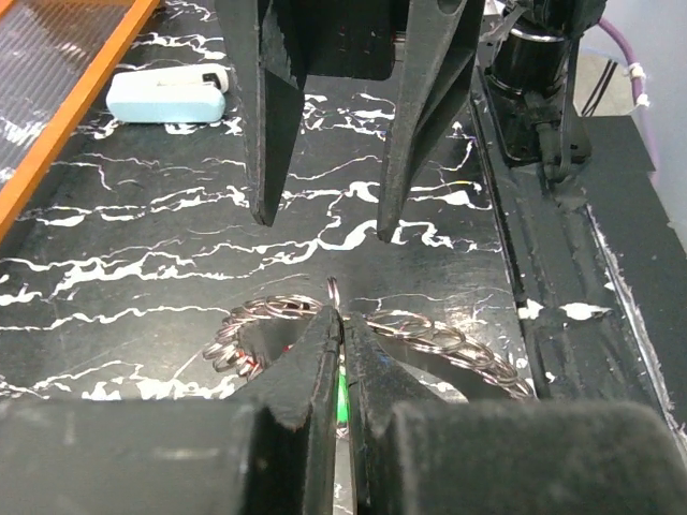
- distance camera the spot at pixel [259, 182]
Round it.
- 17cm
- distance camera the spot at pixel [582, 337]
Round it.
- 30cm
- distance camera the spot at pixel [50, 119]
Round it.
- 41cm
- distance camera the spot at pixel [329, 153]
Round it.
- 40cm
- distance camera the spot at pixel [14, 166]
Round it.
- 41cm
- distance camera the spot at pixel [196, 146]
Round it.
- 41cm
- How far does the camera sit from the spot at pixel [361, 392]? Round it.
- 8cm
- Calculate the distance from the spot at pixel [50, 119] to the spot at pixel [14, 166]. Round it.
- 5cm
